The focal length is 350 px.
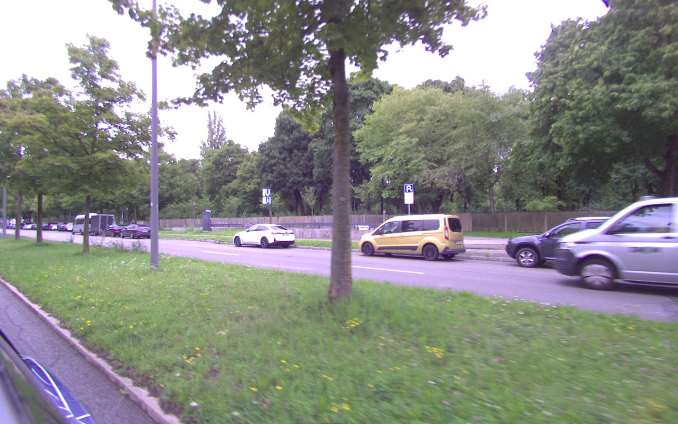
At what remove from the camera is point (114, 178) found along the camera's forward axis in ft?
39.8

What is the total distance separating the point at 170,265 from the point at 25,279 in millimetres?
2916

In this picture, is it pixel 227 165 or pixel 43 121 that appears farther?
pixel 227 165

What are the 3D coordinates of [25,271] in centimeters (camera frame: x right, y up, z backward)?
(-791, -150, -903)

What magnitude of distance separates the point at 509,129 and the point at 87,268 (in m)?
23.2

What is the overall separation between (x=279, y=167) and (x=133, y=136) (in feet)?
123

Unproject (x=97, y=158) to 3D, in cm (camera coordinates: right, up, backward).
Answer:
(-779, 167, -1160)

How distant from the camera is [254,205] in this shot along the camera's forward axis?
60506mm

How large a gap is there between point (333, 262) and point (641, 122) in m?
13.4

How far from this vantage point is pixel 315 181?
48.3 meters

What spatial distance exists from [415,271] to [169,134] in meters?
10.2

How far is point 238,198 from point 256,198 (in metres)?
3.96

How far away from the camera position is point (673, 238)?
674cm

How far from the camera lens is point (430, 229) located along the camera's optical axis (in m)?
13.9

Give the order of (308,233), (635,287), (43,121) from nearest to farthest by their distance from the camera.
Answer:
(635,287) → (43,121) → (308,233)

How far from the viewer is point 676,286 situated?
6.63 metres

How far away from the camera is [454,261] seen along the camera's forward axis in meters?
13.7

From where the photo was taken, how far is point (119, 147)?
40.2 feet

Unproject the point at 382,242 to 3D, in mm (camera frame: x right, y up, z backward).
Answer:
(2113, -1353, -15371)

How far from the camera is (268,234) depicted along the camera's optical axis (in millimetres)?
21073

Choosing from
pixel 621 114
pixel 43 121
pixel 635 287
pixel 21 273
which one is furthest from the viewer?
pixel 621 114

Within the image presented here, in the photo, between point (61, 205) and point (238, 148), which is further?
point (61, 205)

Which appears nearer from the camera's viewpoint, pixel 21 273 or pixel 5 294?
pixel 5 294
